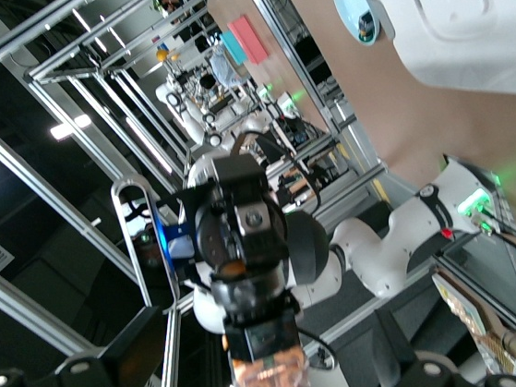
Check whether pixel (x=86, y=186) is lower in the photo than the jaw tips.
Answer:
no
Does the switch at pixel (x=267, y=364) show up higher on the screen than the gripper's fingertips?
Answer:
no
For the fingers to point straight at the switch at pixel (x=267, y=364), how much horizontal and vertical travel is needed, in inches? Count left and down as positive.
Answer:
[0.1, 0.8]
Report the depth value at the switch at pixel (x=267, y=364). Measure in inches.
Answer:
6.3
